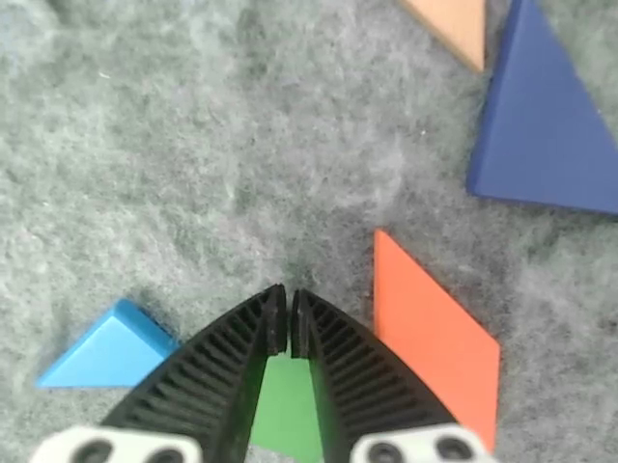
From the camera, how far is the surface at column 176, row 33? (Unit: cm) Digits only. 10.8
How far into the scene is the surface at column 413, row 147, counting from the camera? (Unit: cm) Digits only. 11.5
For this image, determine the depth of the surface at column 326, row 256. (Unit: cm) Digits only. 12.3
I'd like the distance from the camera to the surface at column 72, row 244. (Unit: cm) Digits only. 12.3
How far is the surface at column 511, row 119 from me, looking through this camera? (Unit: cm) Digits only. 10.7
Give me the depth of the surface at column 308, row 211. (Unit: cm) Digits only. 12.0
